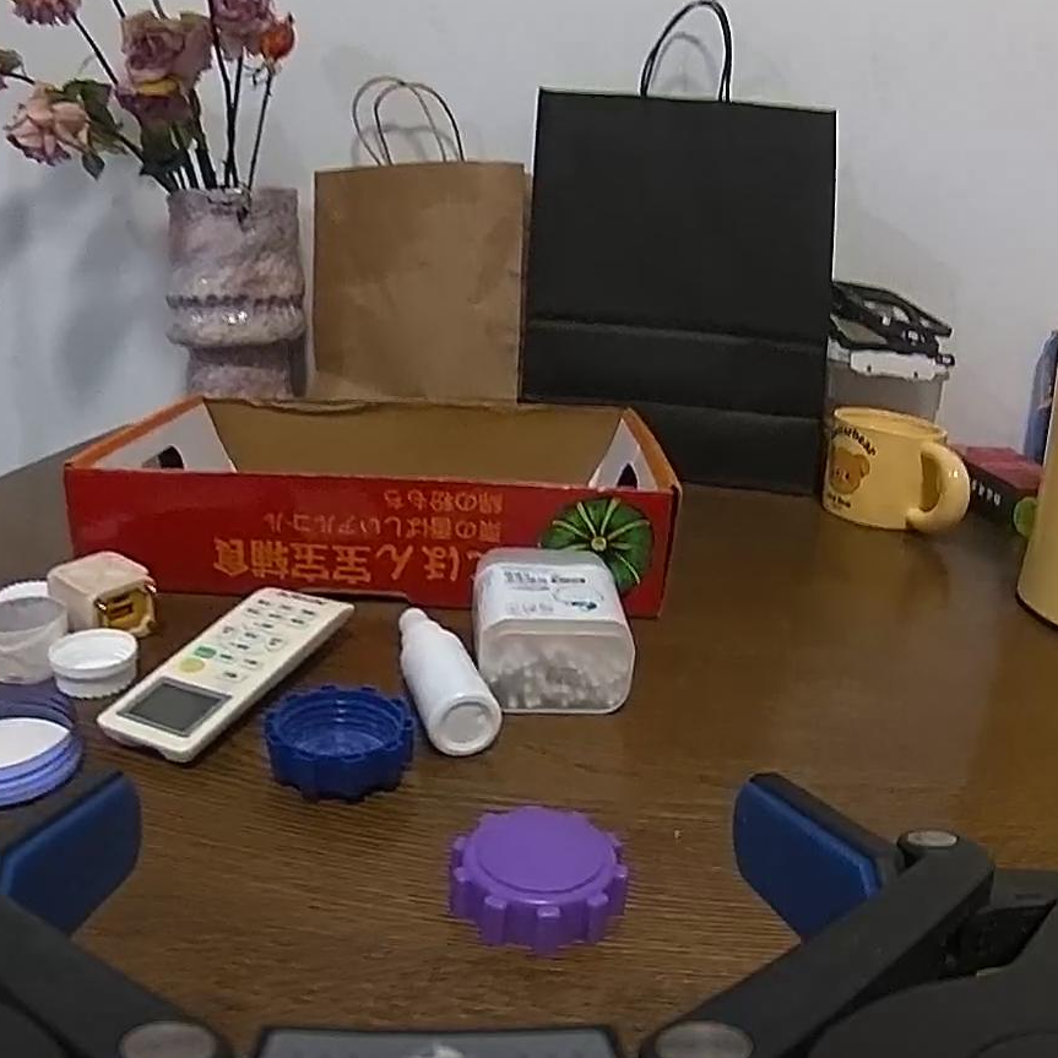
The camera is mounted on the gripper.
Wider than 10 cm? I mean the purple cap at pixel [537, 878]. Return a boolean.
false
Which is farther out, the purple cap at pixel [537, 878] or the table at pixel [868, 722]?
The table is the more distant one.
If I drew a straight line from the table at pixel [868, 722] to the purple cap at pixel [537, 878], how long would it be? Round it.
I get 8 in.
